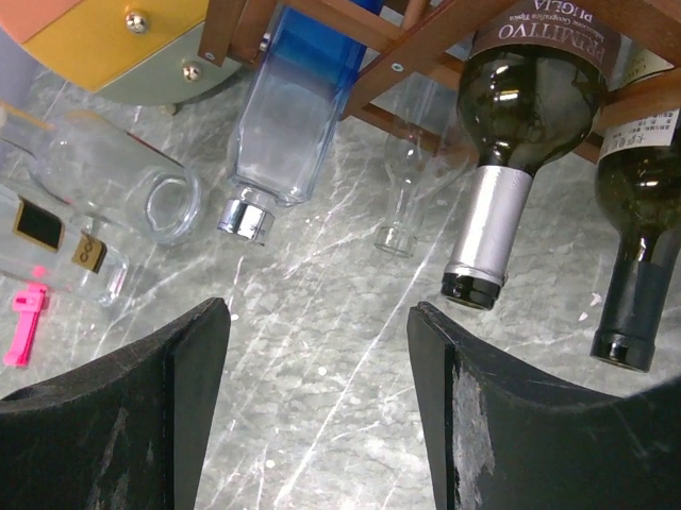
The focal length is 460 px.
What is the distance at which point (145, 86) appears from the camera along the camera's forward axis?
507 mm

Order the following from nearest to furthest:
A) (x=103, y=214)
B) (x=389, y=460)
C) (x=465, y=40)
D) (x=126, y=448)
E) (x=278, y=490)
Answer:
(x=126, y=448) → (x=465, y=40) → (x=389, y=460) → (x=278, y=490) → (x=103, y=214)

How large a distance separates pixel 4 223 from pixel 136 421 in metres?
0.403

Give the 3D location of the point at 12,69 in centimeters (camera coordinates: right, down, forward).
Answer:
(-54.0, -30.5, 74.3)

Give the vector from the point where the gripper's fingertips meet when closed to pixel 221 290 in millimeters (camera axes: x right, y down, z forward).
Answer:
(-116, 19, 330)

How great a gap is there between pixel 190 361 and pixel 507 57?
19.9cm

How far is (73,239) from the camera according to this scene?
45.2 cm

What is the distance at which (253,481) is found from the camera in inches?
16.17

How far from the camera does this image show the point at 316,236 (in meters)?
0.449

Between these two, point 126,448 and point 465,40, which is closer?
point 126,448

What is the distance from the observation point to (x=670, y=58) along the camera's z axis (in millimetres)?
209

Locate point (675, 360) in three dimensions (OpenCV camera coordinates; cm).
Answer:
(22.6, 7.1, 31.1)

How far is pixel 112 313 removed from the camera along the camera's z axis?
53.5 centimetres

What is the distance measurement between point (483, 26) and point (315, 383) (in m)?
0.309

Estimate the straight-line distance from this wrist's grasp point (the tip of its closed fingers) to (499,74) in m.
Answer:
0.153

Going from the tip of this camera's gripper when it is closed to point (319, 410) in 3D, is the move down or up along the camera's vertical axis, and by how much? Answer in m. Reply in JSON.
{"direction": "down", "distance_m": 0.118}

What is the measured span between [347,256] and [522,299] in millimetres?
156

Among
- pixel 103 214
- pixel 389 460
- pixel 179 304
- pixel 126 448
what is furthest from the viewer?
pixel 179 304

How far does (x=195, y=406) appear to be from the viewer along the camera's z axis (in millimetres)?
115

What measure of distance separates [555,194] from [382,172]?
0.500 ft

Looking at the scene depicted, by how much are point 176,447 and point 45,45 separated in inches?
18.97

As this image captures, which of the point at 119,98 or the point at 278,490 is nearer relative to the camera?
the point at 278,490

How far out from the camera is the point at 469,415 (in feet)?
0.267

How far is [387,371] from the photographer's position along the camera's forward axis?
0.388 meters

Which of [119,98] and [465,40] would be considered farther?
[119,98]

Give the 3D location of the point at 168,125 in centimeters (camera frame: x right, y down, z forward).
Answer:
(-21.7, -16.3, 57.8)

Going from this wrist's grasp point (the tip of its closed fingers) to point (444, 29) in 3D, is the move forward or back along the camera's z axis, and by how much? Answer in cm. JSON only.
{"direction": "forward", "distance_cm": 8.0}
